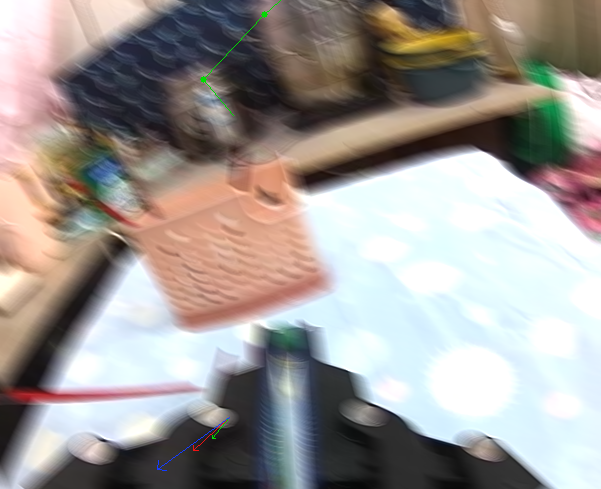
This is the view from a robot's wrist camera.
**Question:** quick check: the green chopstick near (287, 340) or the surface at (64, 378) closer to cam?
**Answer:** The green chopstick near (287, 340)

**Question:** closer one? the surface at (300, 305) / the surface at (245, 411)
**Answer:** The surface at (245, 411)

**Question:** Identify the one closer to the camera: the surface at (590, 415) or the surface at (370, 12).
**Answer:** The surface at (590, 415)

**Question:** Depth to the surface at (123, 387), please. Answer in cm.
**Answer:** 38.8 cm

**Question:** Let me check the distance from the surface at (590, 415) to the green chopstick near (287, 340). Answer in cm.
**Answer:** 24.0 cm

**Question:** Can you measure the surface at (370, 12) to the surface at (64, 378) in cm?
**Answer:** 114.8 cm

